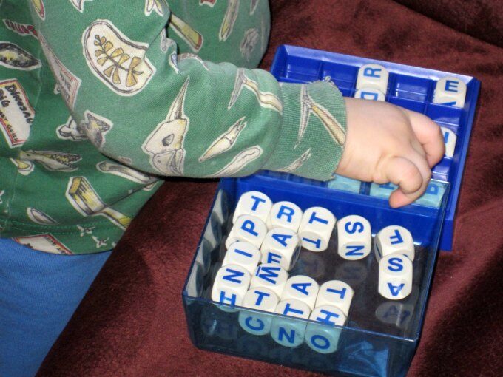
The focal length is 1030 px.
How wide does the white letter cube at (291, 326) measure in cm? 1.4 cm
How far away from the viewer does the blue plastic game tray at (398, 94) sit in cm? 57.1 cm
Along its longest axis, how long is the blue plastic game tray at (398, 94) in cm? 12.0 cm
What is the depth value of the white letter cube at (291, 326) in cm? 44.5 cm
